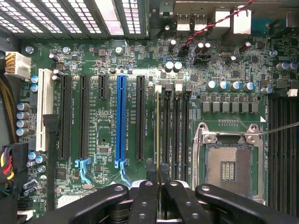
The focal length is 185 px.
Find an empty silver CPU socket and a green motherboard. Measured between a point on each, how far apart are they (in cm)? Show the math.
Empty silver CPU socket: pixel (229, 163), depth ~ 19.8 cm
Green motherboard: pixel (93, 60), depth ~ 20.4 cm
Difference in the image plane ~ 18.7 cm
Depth difference = 20.4 - 19.8 = 0.6 cm
Distance = sqrt(difference in the image plane**2 + depth difference**2) = sqrt(18.7**2 + 0.6**2) = 18.7 cm
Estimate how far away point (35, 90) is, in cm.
19.5
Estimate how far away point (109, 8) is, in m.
0.149
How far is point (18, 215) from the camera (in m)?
0.192
